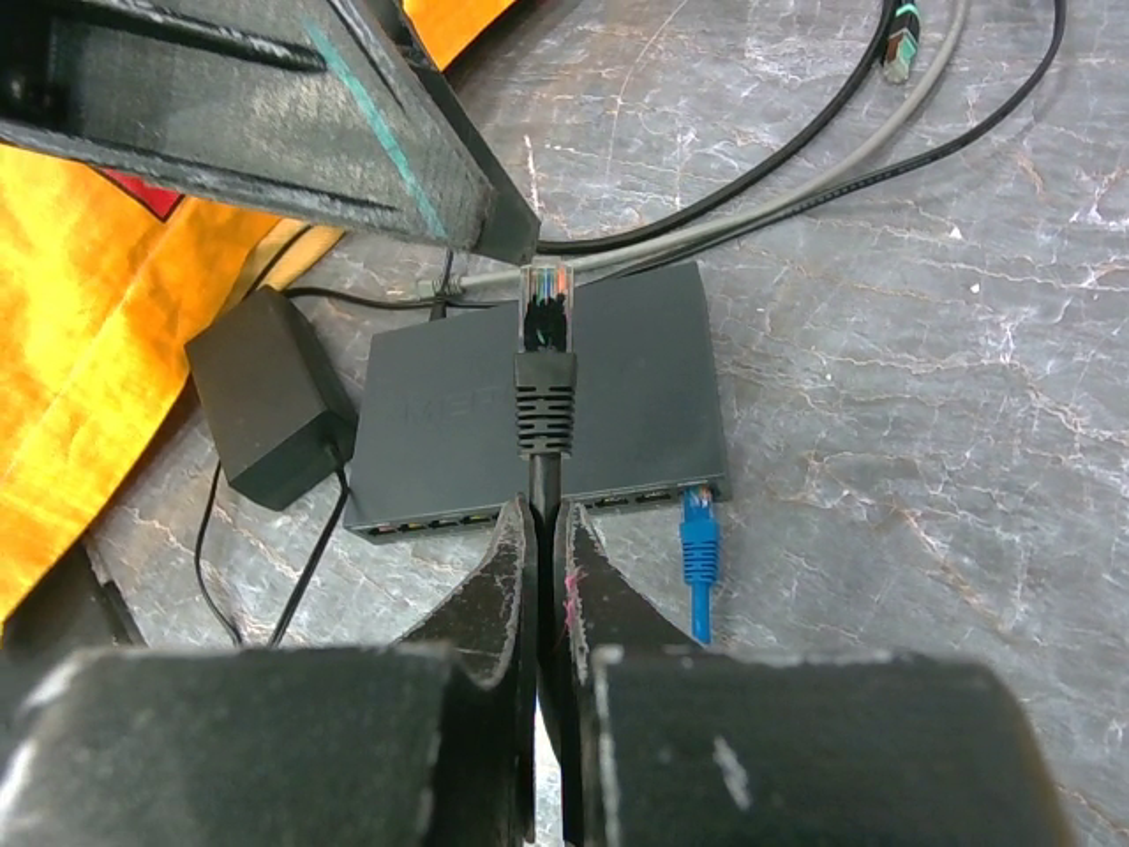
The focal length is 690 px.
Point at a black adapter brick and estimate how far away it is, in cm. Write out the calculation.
Location: (267, 415)
Opposite edges: (211, 431), (334, 366)
Size in the image = √((334 − 211)² + (431 − 366)²) = 139 px
True size ≈ 6.5 cm
Distance from the camera = focal length × true size ÷ size in the image = 690 × 6.5 ÷ 139 = 32.3 cm
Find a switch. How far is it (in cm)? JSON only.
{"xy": [639, 389], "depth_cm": 27.1}
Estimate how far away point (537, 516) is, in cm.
13.6
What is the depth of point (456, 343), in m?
0.313
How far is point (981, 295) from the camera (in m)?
0.268
